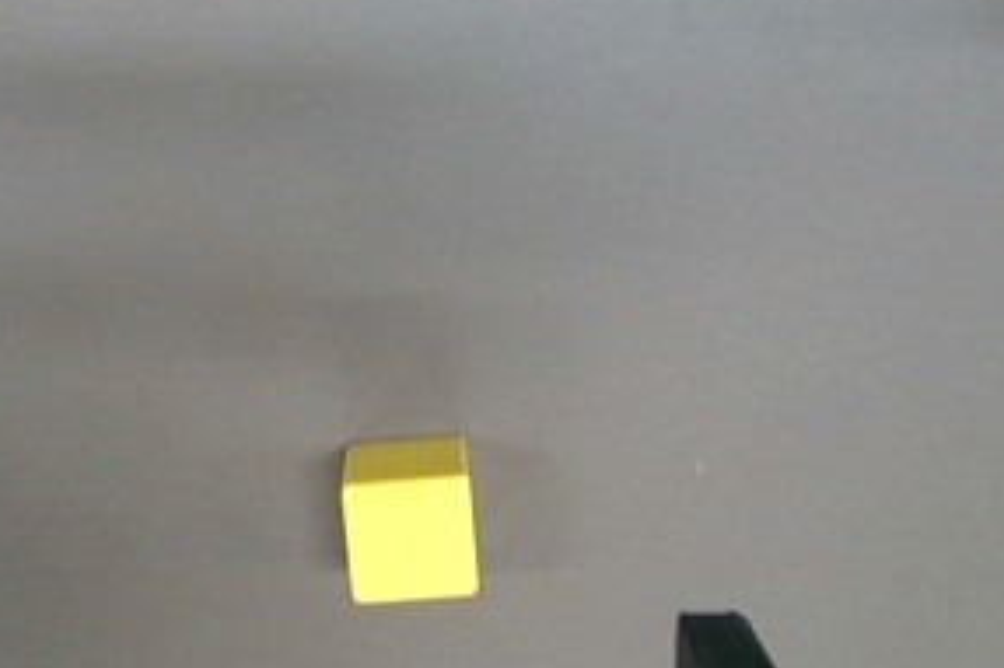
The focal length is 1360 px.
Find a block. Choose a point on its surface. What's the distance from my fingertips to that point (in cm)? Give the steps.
Where the fingertips would meet: at (279, 641), depth ≈ 16.4 cm
Block: at (411, 519), depth ≈ 52.9 cm
Ahead = object depth − fingertip depth = 52.9 − 16.4 = 36.5 cm
Right of the fingertips ≈ 2.7 cm
Down from the fingertips ≈ 8.5 cm
Distance = √(ahead² + right² + down²) = √(36.5² + 2.7² + 8.5²) = 37.6 cm
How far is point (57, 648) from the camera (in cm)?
58.7
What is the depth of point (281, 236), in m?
0.560
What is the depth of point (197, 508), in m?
0.577
